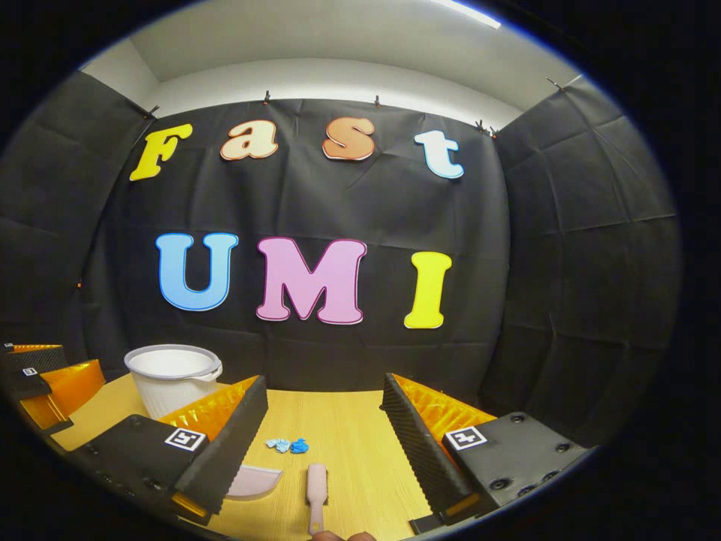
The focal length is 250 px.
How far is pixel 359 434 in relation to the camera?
20.11 inches

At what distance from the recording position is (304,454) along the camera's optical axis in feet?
1.28

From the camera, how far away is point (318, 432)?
50.0 centimetres

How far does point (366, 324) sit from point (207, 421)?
2.470ft

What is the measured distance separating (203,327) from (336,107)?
117.9 centimetres

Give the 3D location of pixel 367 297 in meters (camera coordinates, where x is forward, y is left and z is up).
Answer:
(0.811, -0.026, -0.105)

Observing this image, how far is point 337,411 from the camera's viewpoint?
636 millimetres

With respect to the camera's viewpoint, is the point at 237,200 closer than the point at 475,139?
Yes

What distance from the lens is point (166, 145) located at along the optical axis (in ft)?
2.11

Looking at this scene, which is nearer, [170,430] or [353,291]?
[170,430]

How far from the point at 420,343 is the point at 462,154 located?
1.00 m

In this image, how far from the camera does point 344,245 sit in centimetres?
80.3

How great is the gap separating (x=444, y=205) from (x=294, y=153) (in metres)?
0.63

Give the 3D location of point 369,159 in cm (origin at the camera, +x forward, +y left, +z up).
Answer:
(85.8, -4.9, 49.4)

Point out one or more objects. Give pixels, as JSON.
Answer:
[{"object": "small pale pink broom", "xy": [316, 488]}]

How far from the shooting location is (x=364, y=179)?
844mm

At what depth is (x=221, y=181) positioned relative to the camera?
71.9 centimetres

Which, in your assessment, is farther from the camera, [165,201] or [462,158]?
[462,158]
